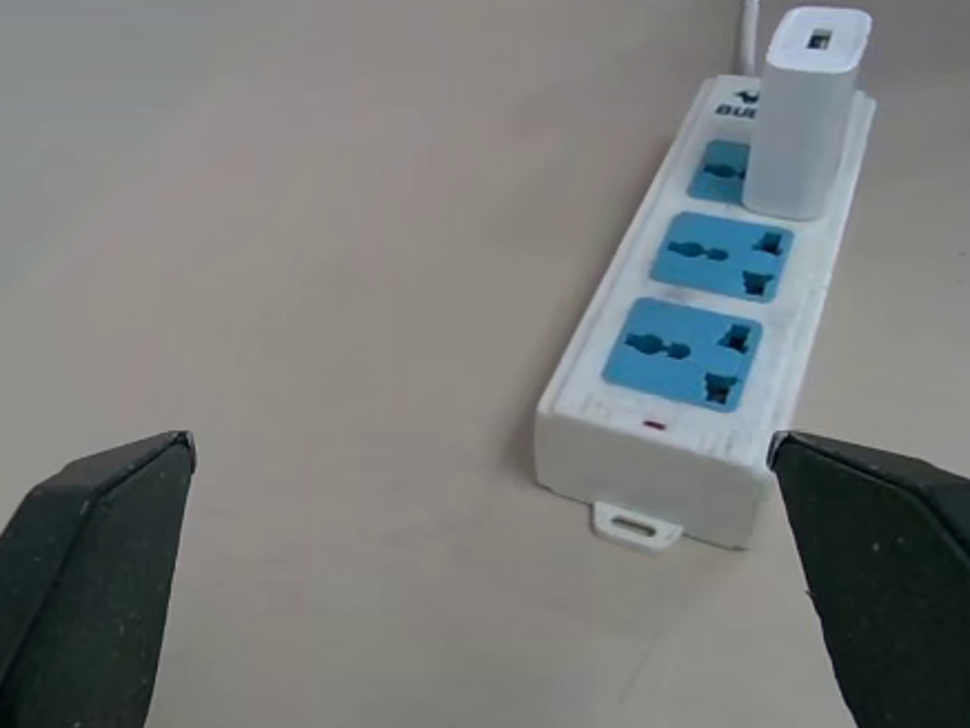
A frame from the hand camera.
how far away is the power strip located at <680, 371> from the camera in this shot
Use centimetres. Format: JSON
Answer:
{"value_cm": 21.1}
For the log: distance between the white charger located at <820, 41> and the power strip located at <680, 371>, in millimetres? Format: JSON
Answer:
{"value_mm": 96}
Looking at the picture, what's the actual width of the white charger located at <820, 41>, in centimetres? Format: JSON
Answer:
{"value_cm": 2.3}
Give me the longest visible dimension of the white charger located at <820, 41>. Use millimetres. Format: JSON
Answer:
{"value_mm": 55}
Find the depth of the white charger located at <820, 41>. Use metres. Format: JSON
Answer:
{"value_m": 0.225}
